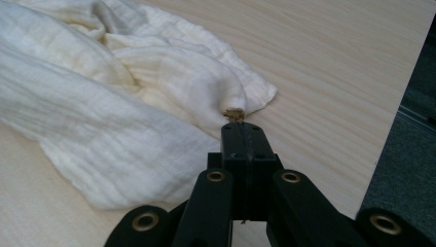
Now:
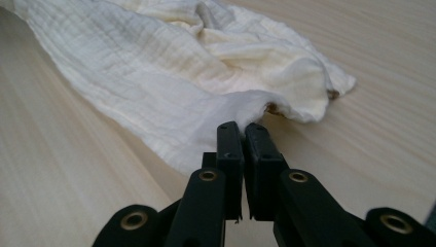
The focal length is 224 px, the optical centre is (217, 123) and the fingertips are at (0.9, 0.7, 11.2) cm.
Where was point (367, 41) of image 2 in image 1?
[289, 45]
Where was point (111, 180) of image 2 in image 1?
out of view
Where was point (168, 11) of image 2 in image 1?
[55, 12]
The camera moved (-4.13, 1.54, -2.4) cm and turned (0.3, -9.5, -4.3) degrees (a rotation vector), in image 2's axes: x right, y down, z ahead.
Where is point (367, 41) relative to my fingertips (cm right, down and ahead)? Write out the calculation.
Match in image 1: (289, 45)
Lens distortion: small
Corrected for the turn = (289, 45) rotated by (-0.3, 9.5, 4.3) degrees = (339, 48)
Parallax in x = 339 - 367 = -28 px
Pixels from centre = 339 - 217 = 122 px
Depth = (focal length * move right - pixels from centre * move ahead) / parallax = (224 * (-4.13) - 122 * (-2.4)) / (-28) = (-925.12 - (-292.8)) / (-28) = -632.32 / (-28) = 22.6 cm
Right of the camera ≈ 15.3 cm
Down from the camera ≈ -8.3 cm
Offset = (right, down, depth) - fingertips = (15.3, -8.3, 22.6) - (0.9, 0.7, 11.2) = (14.4, -9.0, 11.4) cm
Between the fingers? no
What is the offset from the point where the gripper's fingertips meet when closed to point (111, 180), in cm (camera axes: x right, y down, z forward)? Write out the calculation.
Match in image 1: out of view, so can't triangulate
Depth by eye ≈ 15.5 cm
Right of the camera = (x - centre x) * depth / focal length = (111 - 217) * 15.5 / 224 = -7.3 cm
Down from the camera = (y - centre y) * depth / focal length = (180 - 123) * 15.5 / 224 = 3.9 cm
Offset = (right, down, depth) - fingertips = (-7.3, 3.9, 15.5) - (0.9, 0.7, 11.2) = (-8.2, 3.2, 4.3) cm
Between the fingers? no
